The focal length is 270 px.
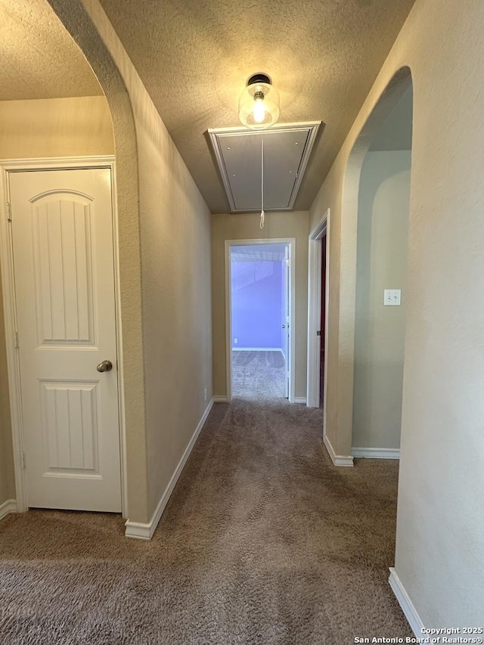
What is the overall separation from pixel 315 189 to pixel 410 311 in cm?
198

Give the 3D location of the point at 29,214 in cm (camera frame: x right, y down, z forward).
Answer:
(-121, -62, 151)

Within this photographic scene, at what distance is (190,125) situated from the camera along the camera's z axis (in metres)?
1.66

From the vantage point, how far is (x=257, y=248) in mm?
4715

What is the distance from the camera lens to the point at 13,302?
1.55 meters

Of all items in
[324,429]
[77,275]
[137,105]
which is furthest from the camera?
[324,429]

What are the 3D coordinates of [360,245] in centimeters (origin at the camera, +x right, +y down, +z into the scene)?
(94, -61, 212)

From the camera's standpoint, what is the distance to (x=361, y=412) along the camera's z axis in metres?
2.21

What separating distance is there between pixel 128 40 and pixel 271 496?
2515 millimetres

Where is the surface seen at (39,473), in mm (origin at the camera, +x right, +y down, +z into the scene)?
(-1243, 929, 1632)

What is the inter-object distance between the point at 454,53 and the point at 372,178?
1360 mm

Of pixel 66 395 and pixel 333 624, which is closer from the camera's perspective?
pixel 333 624

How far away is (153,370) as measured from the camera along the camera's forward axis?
1.51 m

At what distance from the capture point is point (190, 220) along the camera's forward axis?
90.2 inches

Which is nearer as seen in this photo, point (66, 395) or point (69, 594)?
point (69, 594)

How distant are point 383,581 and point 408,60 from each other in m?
2.22

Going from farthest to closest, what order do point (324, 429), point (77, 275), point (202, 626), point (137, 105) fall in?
point (324, 429)
point (77, 275)
point (137, 105)
point (202, 626)

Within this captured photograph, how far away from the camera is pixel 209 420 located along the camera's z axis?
2900 millimetres

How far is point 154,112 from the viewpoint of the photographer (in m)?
1.50

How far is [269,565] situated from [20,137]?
8.60 feet

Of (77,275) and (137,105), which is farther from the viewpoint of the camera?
(77,275)

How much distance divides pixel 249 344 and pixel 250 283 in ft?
5.41

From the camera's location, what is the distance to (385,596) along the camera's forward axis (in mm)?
1150
